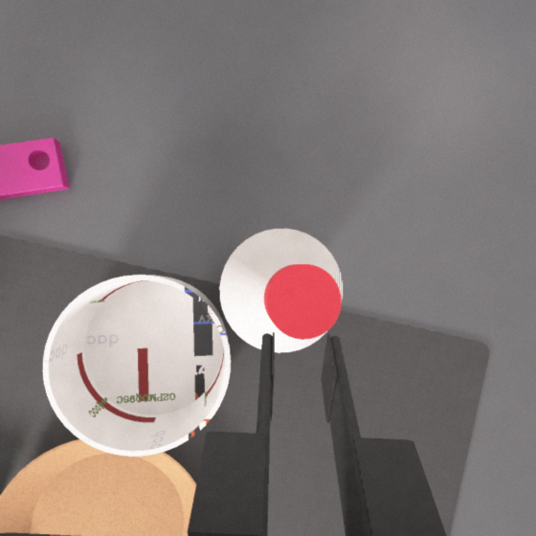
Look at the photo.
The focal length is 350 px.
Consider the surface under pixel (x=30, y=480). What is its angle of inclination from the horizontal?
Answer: 41 deg.
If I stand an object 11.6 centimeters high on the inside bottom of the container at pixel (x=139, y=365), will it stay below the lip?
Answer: No.
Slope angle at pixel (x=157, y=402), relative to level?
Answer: 0 deg.
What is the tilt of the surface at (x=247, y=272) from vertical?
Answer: 29 deg.
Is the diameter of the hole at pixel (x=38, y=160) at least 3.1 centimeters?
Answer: No.
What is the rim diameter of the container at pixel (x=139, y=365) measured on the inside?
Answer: 12.9 centimeters.
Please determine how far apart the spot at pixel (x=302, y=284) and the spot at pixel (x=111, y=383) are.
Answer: 25.5 centimeters.
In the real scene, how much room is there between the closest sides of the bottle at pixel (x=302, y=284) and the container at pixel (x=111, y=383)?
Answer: 1.2 centimeters.
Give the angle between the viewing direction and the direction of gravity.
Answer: 6 deg.
